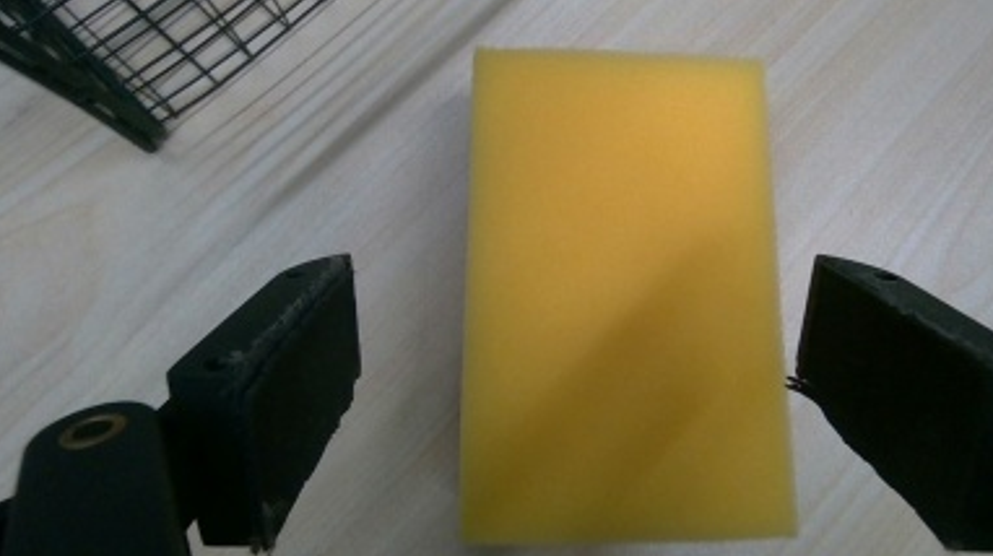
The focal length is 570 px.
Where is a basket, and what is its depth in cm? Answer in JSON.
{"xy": [81, 79], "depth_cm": 11.7}
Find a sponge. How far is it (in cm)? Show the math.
Location: (622, 287)
Endpoints: (466, 296), (778, 296)
Size in pixels = 778 - 466 = 312 px
Actual size ≈ 6.9 cm
Distance = focal length × actual size / size in pixels = 570 × 6.9 / 312 = 12.6 cm
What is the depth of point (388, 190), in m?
0.155
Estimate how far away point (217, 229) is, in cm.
15.1
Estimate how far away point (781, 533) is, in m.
0.114
